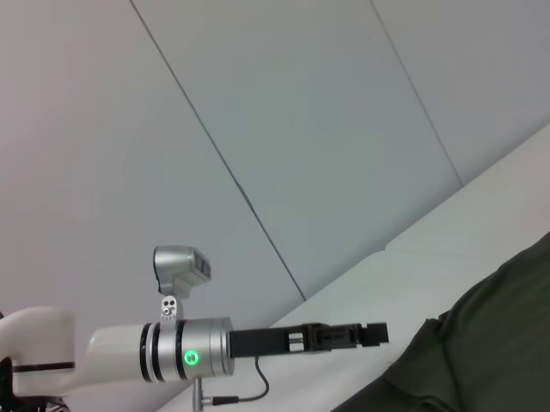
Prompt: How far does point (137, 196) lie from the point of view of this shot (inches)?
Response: 31.1 inches

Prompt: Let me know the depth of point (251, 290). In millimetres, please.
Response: 866 millimetres

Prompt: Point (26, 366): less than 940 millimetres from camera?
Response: Yes

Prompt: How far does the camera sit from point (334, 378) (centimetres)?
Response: 59.3 centimetres

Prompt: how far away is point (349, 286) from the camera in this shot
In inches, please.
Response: 32.8 inches

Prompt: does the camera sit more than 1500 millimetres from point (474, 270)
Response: No

